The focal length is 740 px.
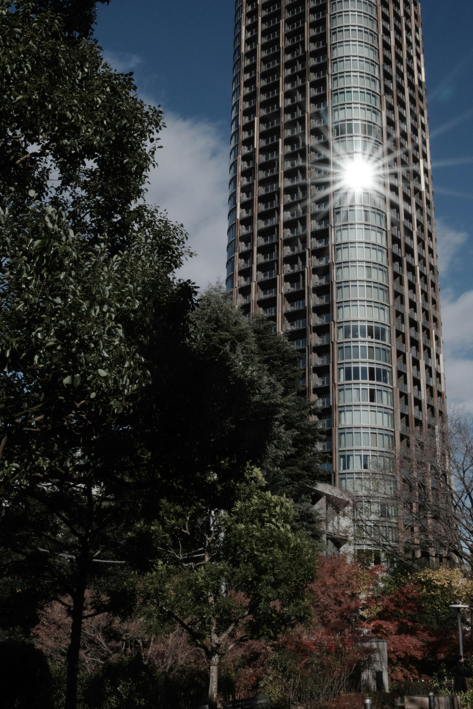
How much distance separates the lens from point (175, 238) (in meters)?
13.3

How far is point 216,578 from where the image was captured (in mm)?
16050

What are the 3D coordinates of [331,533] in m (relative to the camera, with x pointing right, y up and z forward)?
(4.94, -9.24, 39.11)

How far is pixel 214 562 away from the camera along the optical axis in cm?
1734

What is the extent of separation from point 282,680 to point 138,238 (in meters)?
13.7

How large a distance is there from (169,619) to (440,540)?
65.3 ft

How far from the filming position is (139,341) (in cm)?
971

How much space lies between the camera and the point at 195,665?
2148 cm

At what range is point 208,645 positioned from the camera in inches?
703

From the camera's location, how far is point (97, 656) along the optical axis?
855 inches

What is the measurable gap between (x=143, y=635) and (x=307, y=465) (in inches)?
777

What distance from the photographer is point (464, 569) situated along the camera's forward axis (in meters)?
34.1

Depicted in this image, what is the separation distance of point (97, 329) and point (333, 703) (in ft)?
42.4

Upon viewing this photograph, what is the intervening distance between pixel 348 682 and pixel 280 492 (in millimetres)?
11113

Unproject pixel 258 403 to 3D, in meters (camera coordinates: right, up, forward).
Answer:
(0.47, -1.03, 15.73)

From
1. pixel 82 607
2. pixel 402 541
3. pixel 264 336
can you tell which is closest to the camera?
pixel 82 607

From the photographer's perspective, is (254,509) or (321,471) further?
(321,471)

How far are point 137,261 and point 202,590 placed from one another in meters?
8.59

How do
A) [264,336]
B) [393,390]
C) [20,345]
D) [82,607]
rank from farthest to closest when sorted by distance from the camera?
[393,390], [264,336], [82,607], [20,345]

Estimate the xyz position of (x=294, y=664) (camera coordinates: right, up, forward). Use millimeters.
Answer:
(1493, -7980, 19709)

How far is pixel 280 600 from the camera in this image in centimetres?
1683

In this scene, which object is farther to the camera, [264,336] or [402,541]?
[264,336]

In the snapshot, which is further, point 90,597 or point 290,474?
point 290,474
